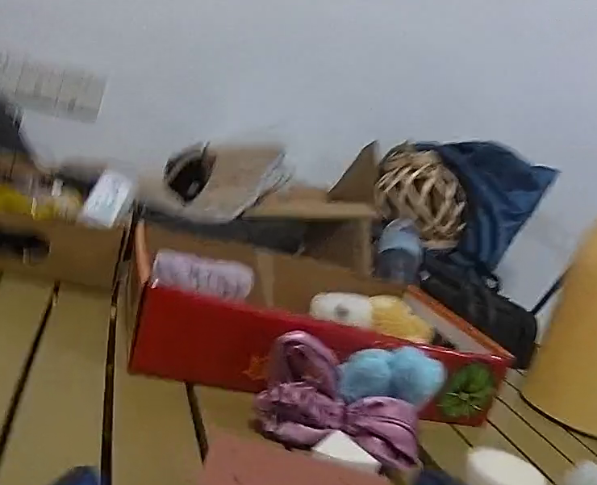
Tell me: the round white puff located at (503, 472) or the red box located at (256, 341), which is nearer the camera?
round white puff

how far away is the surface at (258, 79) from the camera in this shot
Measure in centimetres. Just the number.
118.5

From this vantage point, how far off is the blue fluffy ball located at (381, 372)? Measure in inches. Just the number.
16.1

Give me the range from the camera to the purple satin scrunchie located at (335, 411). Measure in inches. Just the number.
15.4

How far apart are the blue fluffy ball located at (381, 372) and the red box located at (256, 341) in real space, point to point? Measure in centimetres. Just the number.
9.3

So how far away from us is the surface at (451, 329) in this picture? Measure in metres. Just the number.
0.600

